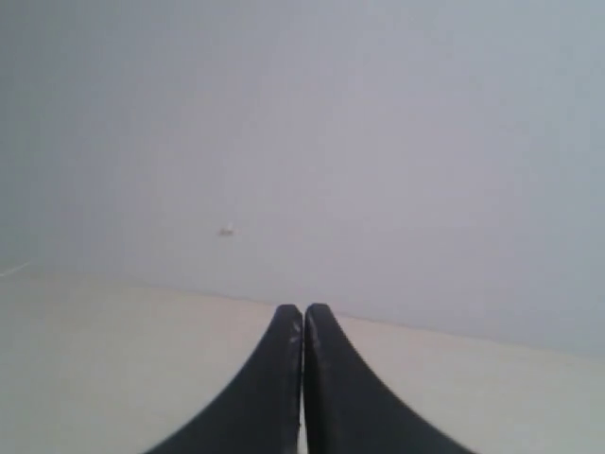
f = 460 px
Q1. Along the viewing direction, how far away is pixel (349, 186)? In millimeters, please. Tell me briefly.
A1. From the lens, pixel (349, 186) is about 692 millimeters away.

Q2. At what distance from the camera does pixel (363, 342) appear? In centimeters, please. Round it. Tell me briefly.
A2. Pixel (363, 342) has a depth from the camera of 70 centimeters.

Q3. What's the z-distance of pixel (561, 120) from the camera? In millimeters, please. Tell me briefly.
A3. Seen from the camera, pixel (561, 120) lies at a depth of 563 millimeters.

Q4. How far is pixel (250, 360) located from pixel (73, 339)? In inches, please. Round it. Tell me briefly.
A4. A straight line from pixel (250, 360) to pixel (73, 339) would be 30 inches long.

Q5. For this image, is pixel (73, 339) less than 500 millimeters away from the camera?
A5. No

